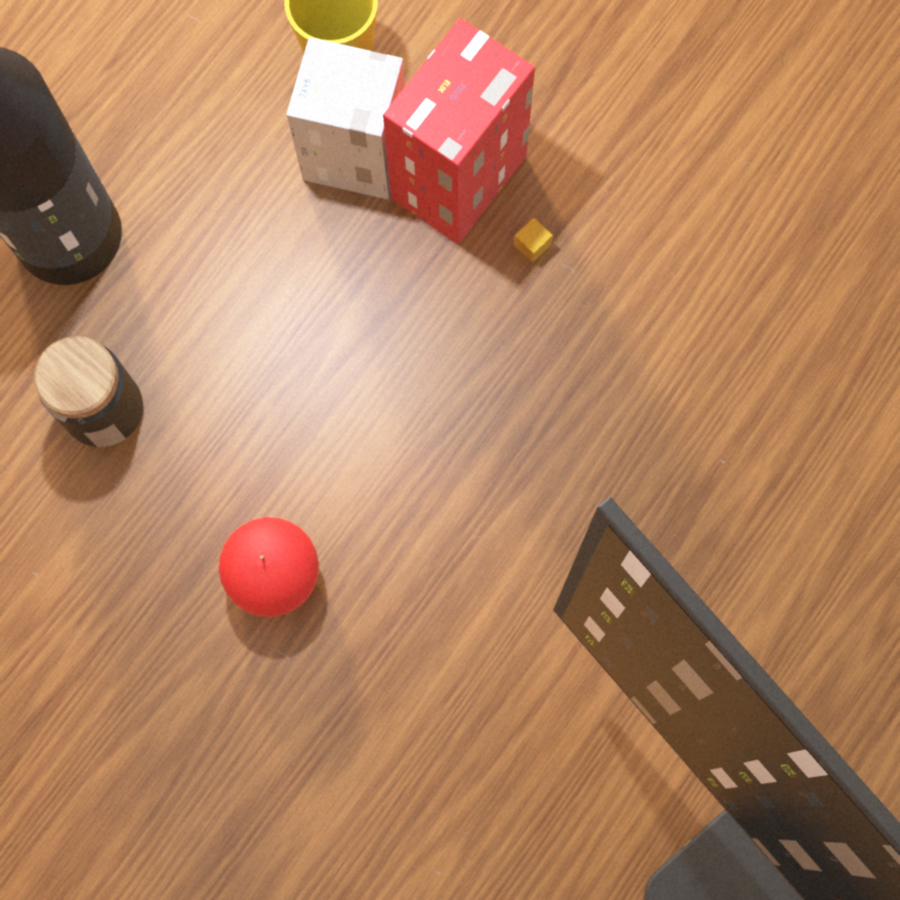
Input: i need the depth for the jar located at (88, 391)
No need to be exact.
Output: 114 centimeters.
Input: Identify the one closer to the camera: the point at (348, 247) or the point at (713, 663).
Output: Looks like the point at (713, 663).
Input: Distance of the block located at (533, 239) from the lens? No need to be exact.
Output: Estimated at 124 centimeters.
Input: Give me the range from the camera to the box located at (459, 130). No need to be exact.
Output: Depth: 112 centimeters.
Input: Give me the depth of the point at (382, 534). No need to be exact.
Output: Somewhere near 121 centimeters.
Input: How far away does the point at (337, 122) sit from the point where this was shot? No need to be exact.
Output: 116 centimeters or so.
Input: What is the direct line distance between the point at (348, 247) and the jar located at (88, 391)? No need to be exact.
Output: Around 25 centimeters, point to point.
